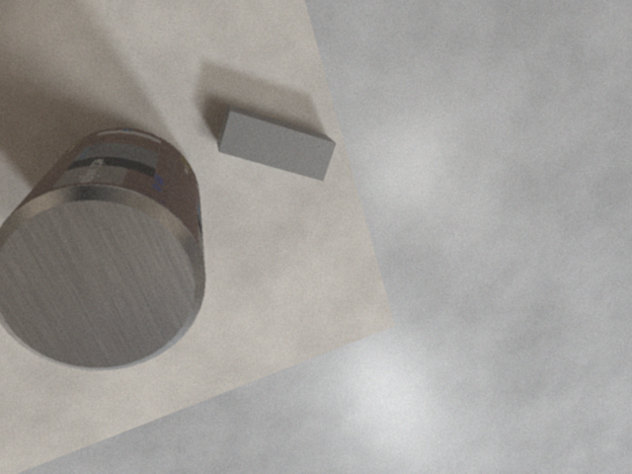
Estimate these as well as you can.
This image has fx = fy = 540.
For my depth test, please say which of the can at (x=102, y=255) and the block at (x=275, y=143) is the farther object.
The block
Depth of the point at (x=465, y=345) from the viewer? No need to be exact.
0.38 m
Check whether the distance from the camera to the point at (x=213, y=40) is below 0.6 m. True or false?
True
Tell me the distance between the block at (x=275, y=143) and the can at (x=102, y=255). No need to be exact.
0.12 m
